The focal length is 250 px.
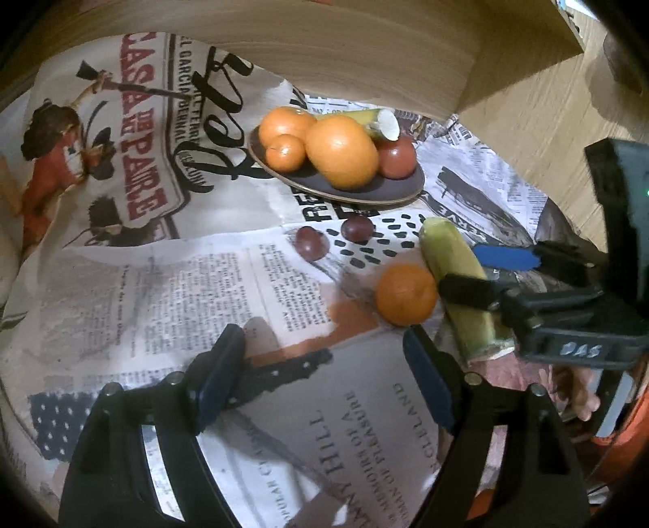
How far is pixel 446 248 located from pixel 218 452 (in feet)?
0.606

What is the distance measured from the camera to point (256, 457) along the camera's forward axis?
3.19 inches

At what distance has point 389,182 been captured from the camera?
0.823ft

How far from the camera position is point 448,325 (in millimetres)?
153

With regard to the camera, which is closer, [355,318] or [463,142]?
[355,318]

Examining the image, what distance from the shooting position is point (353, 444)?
0.312 ft

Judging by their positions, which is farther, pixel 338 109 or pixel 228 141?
pixel 338 109

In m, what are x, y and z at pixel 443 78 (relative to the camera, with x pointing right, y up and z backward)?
(0.232, 0.357, -0.348)

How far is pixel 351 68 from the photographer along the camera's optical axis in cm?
31.2

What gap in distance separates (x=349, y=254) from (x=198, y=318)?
0.112 m

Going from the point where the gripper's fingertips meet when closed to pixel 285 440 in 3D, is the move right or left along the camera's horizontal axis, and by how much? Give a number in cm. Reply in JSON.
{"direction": "left", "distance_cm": 1.7}

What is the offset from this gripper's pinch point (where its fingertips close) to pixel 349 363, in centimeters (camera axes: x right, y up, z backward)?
(1.3, -1.9, 0.5)

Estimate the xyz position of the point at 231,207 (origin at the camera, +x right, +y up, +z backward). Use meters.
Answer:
(-0.075, 0.044, -0.188)

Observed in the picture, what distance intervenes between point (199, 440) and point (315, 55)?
44.2 cm

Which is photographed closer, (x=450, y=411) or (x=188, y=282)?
(x=450, y=411)

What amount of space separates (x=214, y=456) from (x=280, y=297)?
9.6cm

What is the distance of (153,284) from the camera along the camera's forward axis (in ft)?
0.418

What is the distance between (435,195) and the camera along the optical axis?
269 mm

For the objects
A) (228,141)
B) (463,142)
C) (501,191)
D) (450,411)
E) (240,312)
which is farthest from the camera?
(463,142)

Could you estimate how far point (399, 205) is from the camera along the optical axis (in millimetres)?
231

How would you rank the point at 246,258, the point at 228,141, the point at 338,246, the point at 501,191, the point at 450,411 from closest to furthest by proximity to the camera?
the point at 450,411 < the point at 246,258 < the point at 338,246 < the point at 228,141 < the point at 501,191

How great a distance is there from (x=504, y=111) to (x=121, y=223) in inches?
22.59

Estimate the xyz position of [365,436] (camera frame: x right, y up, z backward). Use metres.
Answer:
(0.020, -0.084, -0.098)

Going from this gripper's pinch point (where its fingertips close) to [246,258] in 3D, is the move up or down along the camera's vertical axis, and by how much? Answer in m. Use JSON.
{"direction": "up", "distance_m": 0.037}

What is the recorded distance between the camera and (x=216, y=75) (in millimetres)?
199

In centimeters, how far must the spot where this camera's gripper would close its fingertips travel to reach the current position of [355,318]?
2.4

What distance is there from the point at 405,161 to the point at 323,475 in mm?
266
